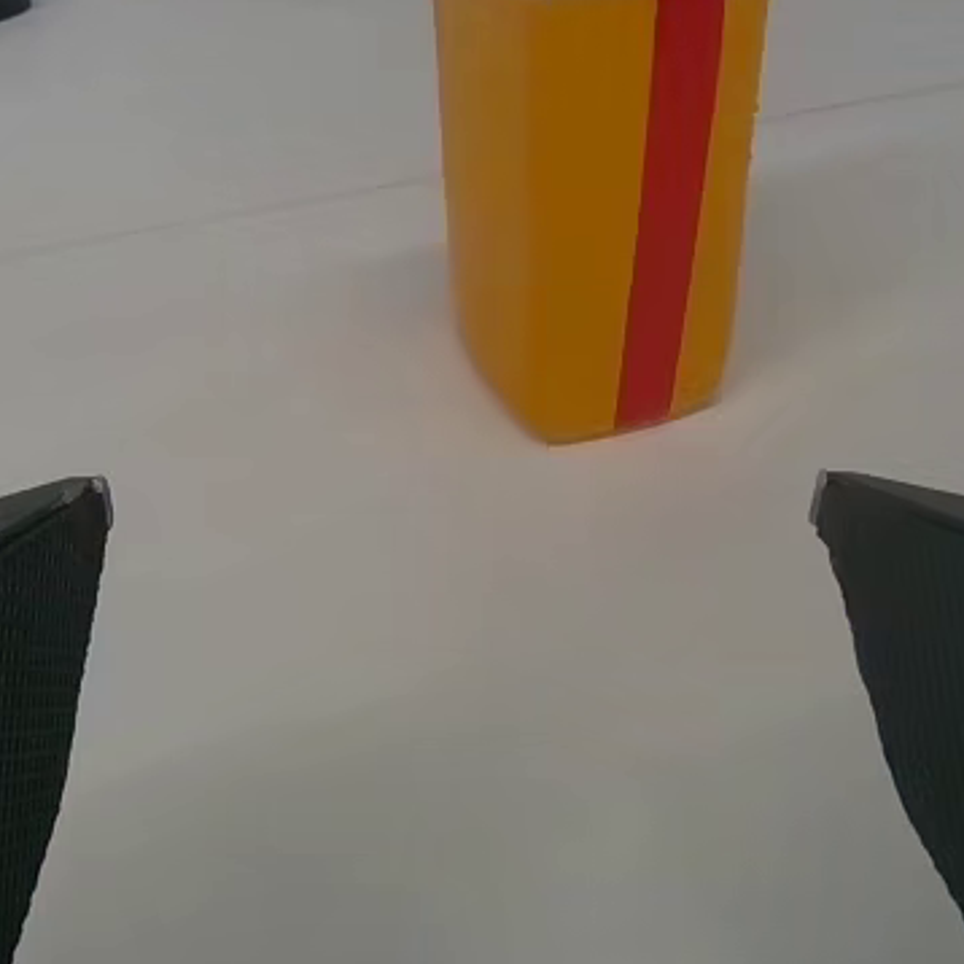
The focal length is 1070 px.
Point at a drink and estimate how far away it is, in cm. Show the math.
Position in the image: (593, 197)
Edges: (440, 106), (758, 106)
Apparent size = 758 - 440 = 318 px
Actual size: about 5.6 cm
Depth = focal length * actual size / apparent size = 1070 * 5.6 / 318 = 18.8 cm
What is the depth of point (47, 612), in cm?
8.6
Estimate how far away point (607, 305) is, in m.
0.184
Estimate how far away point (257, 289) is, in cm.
25.6
